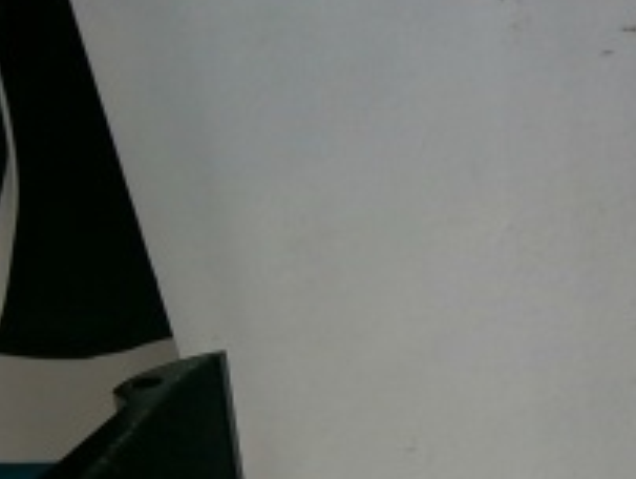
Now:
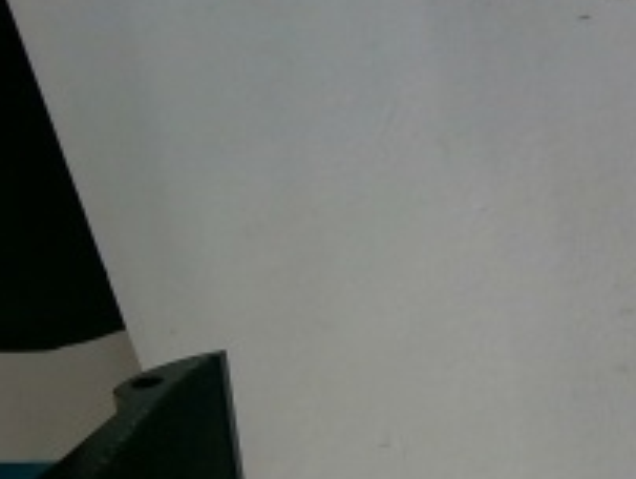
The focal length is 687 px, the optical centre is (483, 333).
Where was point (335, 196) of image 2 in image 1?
[371, 214]
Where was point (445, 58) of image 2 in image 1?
[477, 87]
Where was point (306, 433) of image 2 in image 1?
[337, 436]
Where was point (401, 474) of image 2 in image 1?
[425, 477]
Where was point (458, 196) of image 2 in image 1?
[486, 216]
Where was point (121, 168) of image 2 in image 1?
[173, 184]
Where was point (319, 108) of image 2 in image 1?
[359, 132]
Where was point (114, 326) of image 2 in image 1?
[149, 334]
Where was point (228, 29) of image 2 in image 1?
[278, 59]
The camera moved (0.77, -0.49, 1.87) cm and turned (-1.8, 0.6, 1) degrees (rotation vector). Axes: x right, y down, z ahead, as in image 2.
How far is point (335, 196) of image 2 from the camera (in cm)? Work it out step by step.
Same point in image 1: (371, 214)
Lens distortion: small
Without the rotation = (371, 214) rotated by (1.8, -0.6, -1) degrees = (361, 193)
Shift in x = 361 - 335 = 26 px
Pixels from centre = 361 - 483 = -122 px
Depth = (focal length * move right - pixels from centre * move ahead) / shift = (687 * 0.77 - (-122) * 1.87) / 26 = (528.99 - (-228.14)) / 26 = 757.13 / 26 = 29.1 cm
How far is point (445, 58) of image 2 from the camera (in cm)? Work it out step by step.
Same point in image 1: (477, 87)
Lens distortion: small
Without the rotation = (477, 87) rotated by (1.8, -0.6, -1) degrees = (465, 63)
Shift in x = 465 - 445 = 20 px
Pixels from centre = 465 - 483 = -18 px
Depth = (focal length * move right - pixels from centre * move ahead) / shift = (687 * 0.77 - (-18) * 1.87) / 20 = (528.99 - (-33.66)) / 20 = 562.65 / 20 = 28.1 cm
